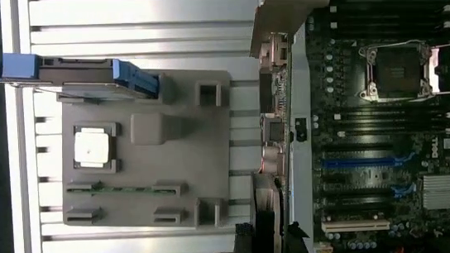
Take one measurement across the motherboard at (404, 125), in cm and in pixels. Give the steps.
True span ≈ 30.7 cm
Edges: (404, 4), (404, 238)
Span in pixels = 238 − 4 = 234 px
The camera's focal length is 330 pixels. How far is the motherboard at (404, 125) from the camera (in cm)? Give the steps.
Depth = focal length × true span ÷ span in pixels = 330 × 30.7 ÷ 234 = 43.3 cm
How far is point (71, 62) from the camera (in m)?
0.28
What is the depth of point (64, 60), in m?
0.28
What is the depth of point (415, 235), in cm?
42.5
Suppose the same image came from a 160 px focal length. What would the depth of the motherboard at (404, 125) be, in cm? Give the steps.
Depth = focal length × true span ÷ span in pixels = 160 × 30.7 ÷ 234 = 21.0 cm
